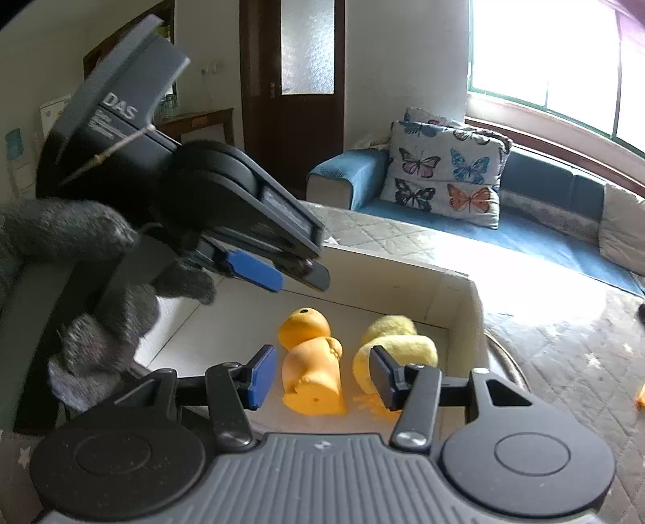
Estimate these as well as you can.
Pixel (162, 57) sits 9 centimetres from the camera.
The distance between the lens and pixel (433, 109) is 150 centimetres.
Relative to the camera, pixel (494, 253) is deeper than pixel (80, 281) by 33 centimetres.
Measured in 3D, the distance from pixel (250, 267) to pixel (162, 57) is 15 centimetres.
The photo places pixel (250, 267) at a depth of 22 centimetres.
